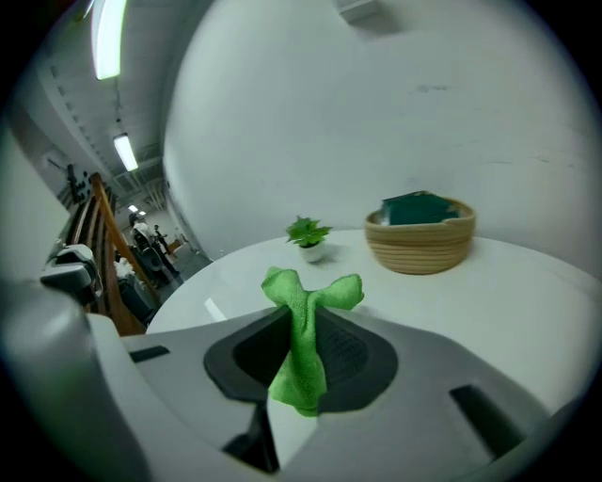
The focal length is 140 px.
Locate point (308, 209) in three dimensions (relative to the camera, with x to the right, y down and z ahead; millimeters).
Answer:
(21, -95, 482)

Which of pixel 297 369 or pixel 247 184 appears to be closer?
pixel 297 369

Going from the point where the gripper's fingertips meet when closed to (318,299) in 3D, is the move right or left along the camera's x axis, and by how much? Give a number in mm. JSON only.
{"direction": "right", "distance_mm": 21}

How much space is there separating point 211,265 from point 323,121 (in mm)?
603

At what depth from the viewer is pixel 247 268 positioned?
1.287 ft

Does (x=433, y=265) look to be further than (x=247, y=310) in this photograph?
No

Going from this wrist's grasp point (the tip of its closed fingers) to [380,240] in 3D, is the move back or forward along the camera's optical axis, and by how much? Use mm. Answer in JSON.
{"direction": "forward", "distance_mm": 120}

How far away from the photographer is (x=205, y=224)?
1.451m

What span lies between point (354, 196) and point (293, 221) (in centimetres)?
26.1

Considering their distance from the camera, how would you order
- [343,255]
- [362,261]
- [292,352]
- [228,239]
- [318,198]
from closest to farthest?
[292,352] < [362,261] < [343,255] < [318,198] < [228,239]

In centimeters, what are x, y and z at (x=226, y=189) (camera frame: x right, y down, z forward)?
(-45.9, -28.8, 78.0)

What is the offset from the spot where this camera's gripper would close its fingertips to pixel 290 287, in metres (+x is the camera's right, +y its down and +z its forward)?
(-0.003, -0.009, 0.013)

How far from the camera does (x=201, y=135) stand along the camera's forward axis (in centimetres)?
67.8

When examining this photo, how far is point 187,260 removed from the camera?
315.6 centimetres

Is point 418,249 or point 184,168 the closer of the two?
point 418,249

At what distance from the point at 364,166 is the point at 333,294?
12.39 inches

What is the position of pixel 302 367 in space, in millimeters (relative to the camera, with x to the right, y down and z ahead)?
(0, 109, 94)

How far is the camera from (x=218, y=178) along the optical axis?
0.780m

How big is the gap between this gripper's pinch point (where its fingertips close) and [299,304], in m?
0.006

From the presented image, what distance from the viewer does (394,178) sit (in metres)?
0.279

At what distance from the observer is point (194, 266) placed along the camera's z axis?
2.626 m

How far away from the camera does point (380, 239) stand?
22.6 centimetres

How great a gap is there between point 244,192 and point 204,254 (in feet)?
9.729

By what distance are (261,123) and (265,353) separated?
0.590 metres

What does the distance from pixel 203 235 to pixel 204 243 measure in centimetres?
29.6

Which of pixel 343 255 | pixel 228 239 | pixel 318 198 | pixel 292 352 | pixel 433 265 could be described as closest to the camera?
pixel 292 352

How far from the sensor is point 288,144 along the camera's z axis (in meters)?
0.400
